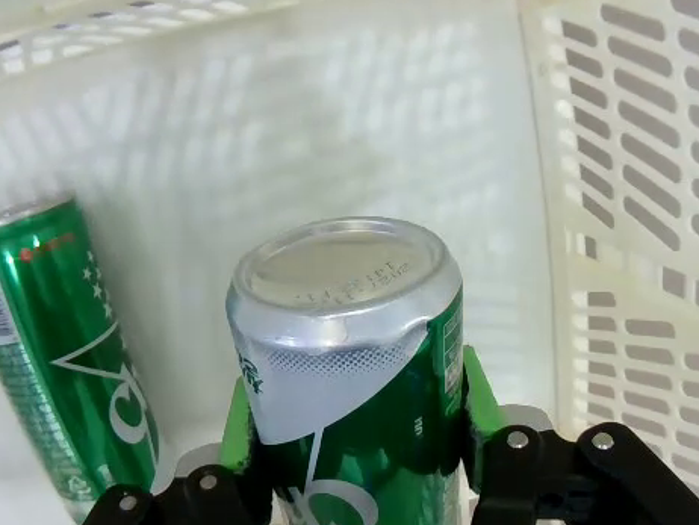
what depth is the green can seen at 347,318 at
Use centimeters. The green can seen at 347,318 sits about 9.9 centimeters away.
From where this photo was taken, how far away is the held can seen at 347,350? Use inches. Somewhere near 3.9 inches.
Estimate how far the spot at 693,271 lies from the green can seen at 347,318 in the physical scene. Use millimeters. I get 132 millimeters.
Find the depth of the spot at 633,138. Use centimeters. I'd say 17.4 centimeters.
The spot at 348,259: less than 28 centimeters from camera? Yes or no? Yes
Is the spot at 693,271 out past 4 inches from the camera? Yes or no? Yes
